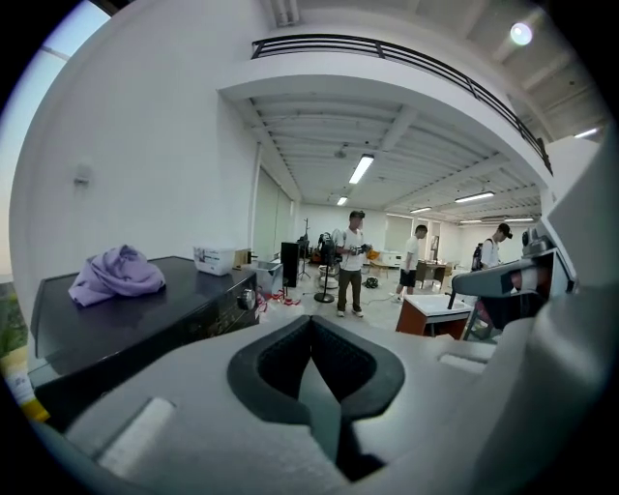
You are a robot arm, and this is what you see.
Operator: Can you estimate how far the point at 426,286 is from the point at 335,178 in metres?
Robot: Close to 4.17 metres.
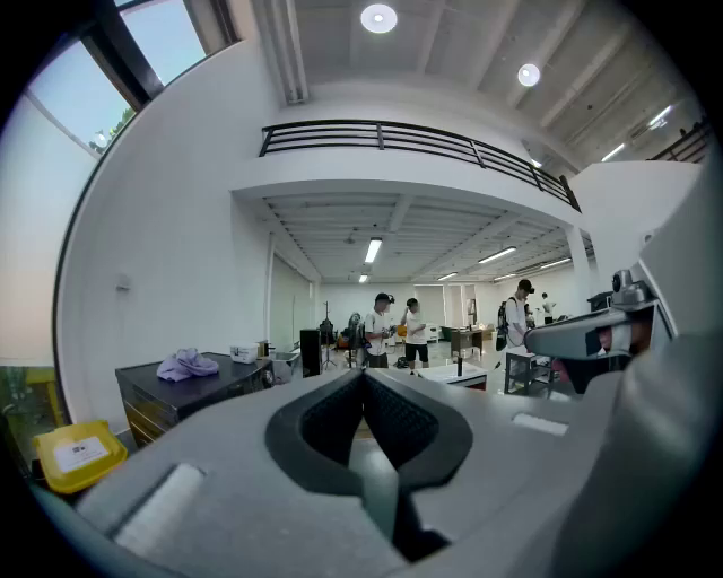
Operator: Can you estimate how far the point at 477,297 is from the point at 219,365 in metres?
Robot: Close to 6.65 metres.
